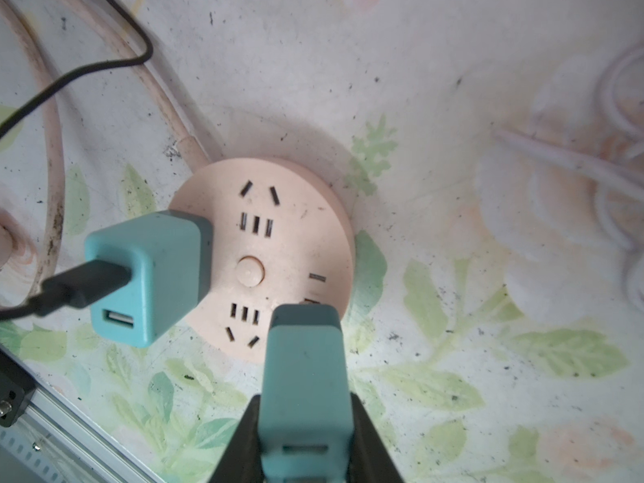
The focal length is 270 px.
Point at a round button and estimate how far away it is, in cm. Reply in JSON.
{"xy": [249, 266], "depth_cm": 13.3}
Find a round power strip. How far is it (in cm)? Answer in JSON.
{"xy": [276, 214], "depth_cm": 12.4}
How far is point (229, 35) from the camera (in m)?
0.133
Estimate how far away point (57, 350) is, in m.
0.226
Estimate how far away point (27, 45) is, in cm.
14.8
